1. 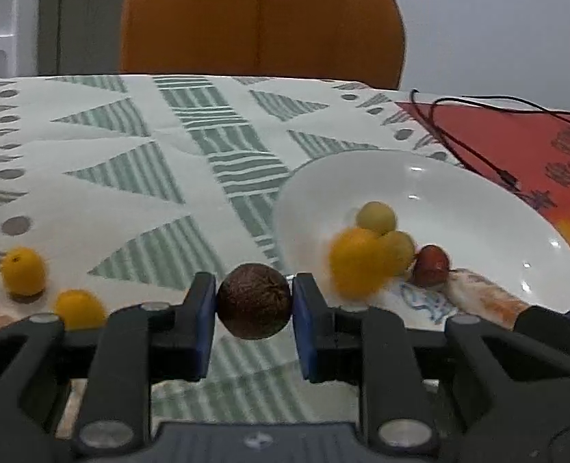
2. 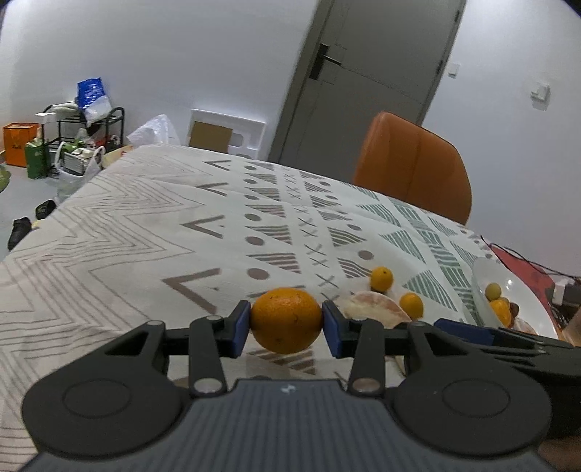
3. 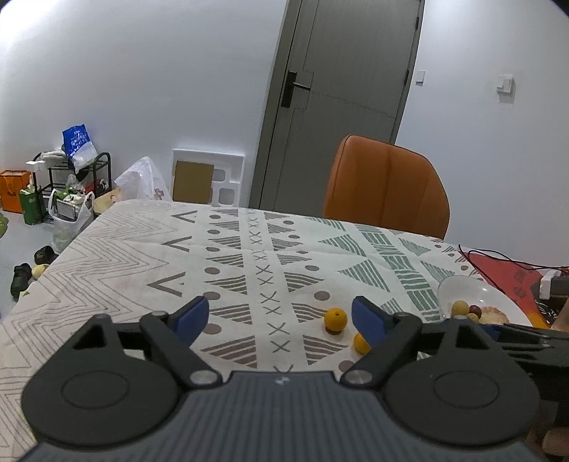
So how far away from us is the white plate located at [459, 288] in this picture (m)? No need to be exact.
0.33
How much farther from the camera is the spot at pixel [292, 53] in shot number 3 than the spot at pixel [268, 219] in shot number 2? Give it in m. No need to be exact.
0.99
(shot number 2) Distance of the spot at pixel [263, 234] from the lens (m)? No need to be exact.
0.28
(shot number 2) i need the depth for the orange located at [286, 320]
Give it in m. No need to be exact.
0.12
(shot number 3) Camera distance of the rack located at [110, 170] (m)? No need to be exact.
1.47
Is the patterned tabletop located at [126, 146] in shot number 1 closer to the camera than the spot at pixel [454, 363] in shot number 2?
nope
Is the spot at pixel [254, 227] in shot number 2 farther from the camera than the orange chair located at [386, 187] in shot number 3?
nope
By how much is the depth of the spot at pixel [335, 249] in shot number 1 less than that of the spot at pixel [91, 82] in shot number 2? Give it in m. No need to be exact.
0.82
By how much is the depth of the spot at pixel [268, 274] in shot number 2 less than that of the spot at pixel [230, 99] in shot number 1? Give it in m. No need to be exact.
0.23
